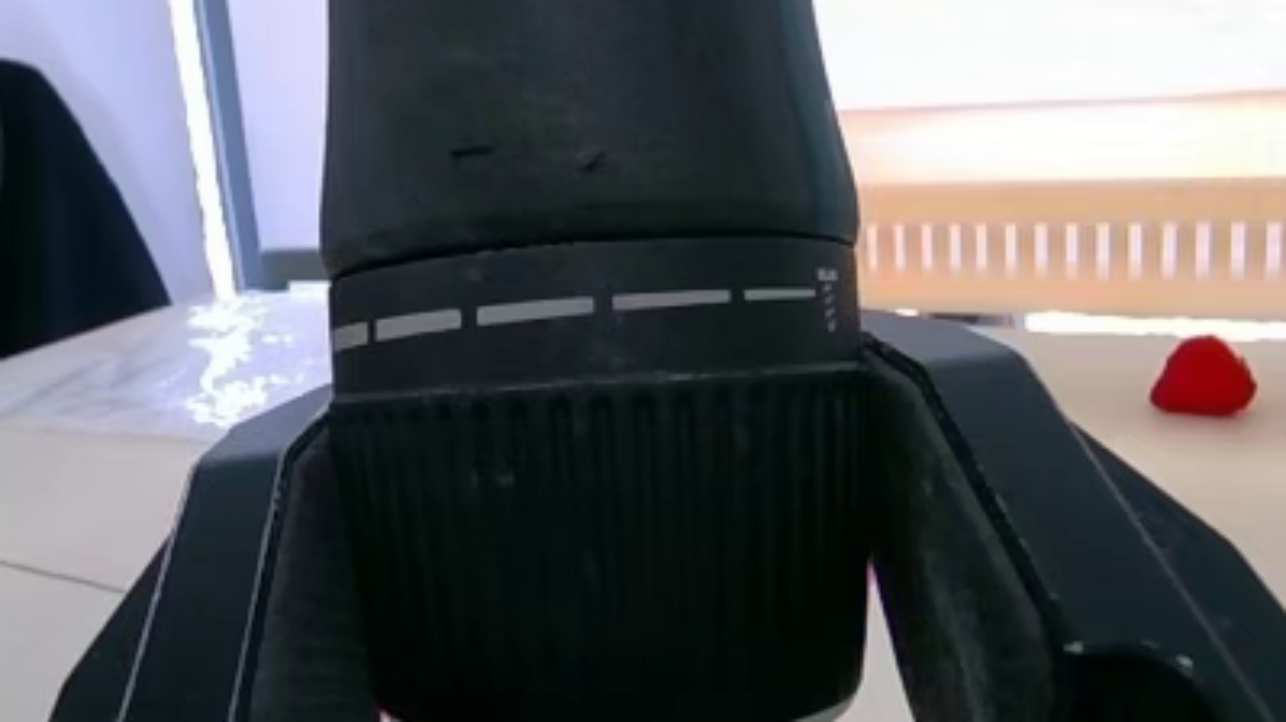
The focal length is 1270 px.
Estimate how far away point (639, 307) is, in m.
0.077
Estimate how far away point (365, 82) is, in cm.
8.4
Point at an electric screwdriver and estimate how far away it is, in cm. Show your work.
Pixel: (588, 211)
Opposite edges: (326, 257), (851, 235)
Apparent size = √((851 − 326)² + (257 − 235)²) = 525 px
Actual size ≈ 3.5 cm
Depth = focal length × actual size ÷ apparent size = 1270 × 3.5 ÷ 525 = 8.5 cm
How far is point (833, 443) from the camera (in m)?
0.081
